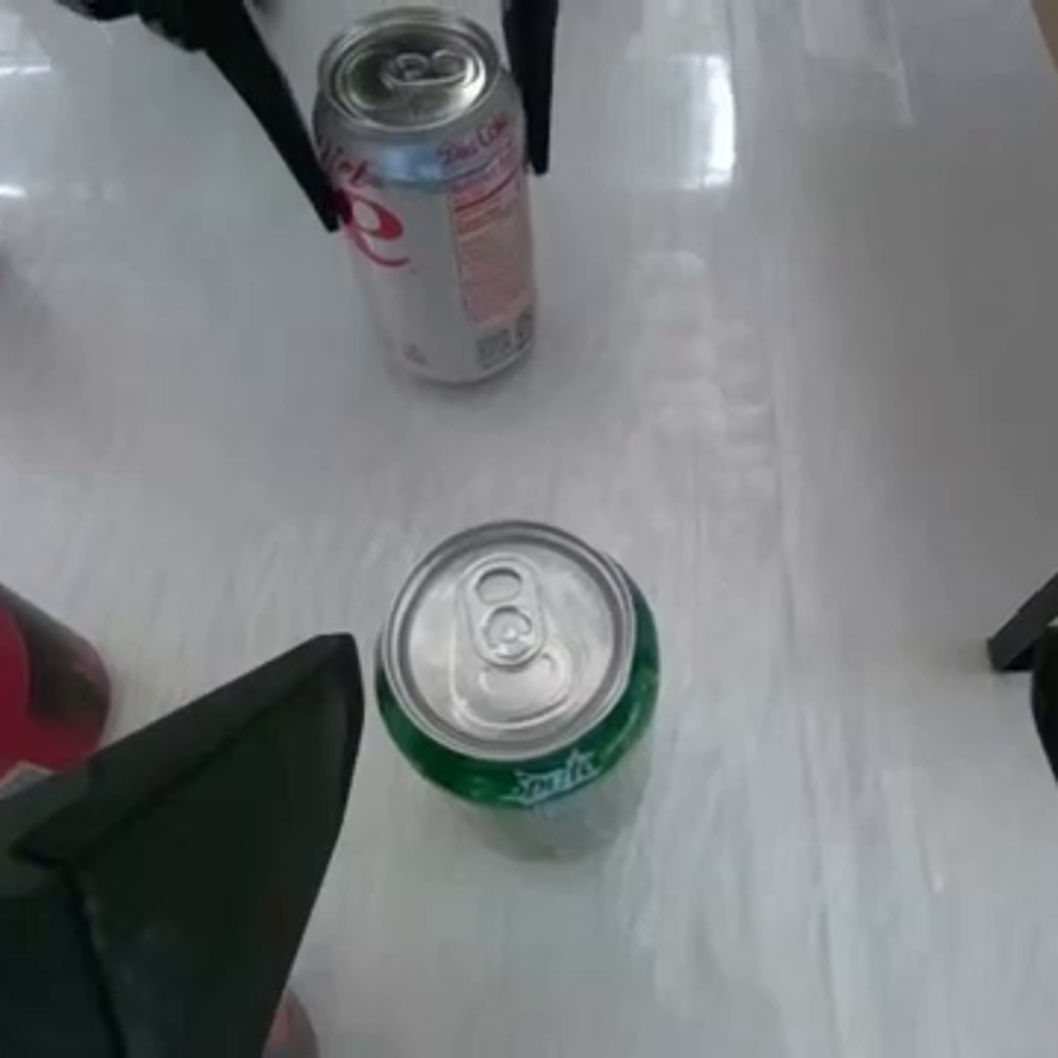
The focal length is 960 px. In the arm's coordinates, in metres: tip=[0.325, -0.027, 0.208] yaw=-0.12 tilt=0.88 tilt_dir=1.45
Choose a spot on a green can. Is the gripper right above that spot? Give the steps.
Green can: at (518, 662)
Spot straight below the gripper: (642, 932)
Offset right in the picture ≈ -0.030 m
Offset up in the picture ≈ 0.038 m
Picture right, in the arm's axes = (cos(yaw), sin(yaw)) = (cos(-0.12), sin(-0.12)) = (0.993, -0.120)
Picture up, in the arm's axes = (-sin(yaw), cos(yaw)) = (0.120, 0.993)
Move = offset right * picture right + offset up * picture up = -0.030 * (0.993, -0.120) + 0.038 * (0.120, 0.993) = (-0.025, 0.041) m
Target = tip + move = (0.325, -0.027) + (-0.025, 0.041) = (0.300, 0.014) m
Length of the move = sqrt((-0.025)^2 + 0.041^2) = 0.048 m
Lined up (within 0.02 m)? 0.048 >= 0.02, so no
